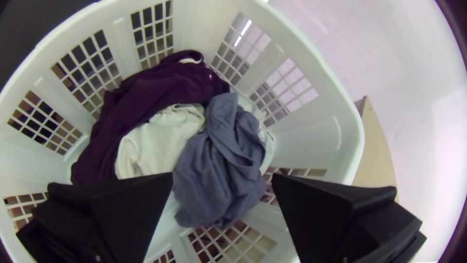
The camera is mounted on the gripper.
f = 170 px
Pretend the robot grabs the dark cloth at [145, 97] and brings it to the blue-grey cloth at [218, 160]. Does the gripper carry it left or right in the frame?
right
Is the blue-grey cloth at [218, 160] over 20cm across?
no
Up or down in the image: which way must the white cloth at [160, 140] move to reach the dark cloth at [145, 97]?
up
If the dark cloth at [145, 97] were slid to the blue-grey cloth at [218, 160], which way would it move in the image, down or up?
down
